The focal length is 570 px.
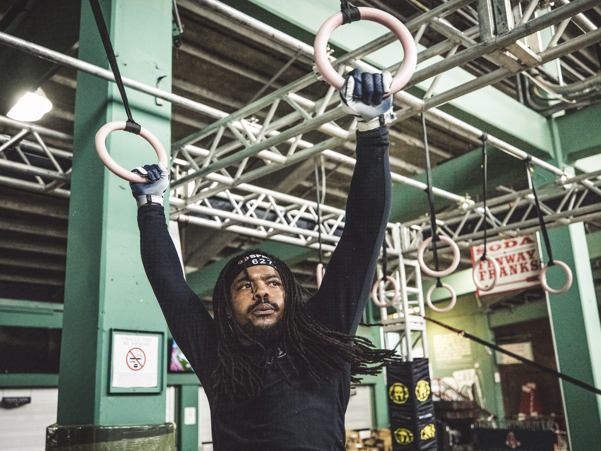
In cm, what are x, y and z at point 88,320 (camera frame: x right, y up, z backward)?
(-110, -50, -297)

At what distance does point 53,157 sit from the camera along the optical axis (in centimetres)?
508

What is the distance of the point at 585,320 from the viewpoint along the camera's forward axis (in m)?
6.63

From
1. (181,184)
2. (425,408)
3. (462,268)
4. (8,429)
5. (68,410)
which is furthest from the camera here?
(462,268)

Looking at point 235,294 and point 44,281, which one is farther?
point 44,281

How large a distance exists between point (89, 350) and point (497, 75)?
279 centimetres

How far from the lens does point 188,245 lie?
873cm

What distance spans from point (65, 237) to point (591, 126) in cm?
723

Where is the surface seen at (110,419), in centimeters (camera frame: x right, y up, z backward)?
(-93, -95, -281)

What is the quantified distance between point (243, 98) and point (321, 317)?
5.28 m

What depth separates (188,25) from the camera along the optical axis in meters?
5.15

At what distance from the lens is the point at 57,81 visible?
5.48 meters

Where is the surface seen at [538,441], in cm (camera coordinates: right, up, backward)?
(336, -304, -811)

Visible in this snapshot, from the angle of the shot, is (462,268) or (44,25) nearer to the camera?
(44,25)

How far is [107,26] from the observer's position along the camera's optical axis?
329 cm

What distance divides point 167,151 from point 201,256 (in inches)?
208

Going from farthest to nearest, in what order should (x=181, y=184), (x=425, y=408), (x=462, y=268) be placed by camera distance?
(x=462, y=268), (x=425, y=408), (x=181, y=184)

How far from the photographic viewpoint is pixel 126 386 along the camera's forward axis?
2910mm

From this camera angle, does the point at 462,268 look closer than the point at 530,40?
No

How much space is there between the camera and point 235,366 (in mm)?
1379

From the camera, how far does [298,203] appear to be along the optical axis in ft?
22.9

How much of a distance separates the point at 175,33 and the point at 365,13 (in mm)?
2952

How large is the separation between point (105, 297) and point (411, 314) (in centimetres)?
655
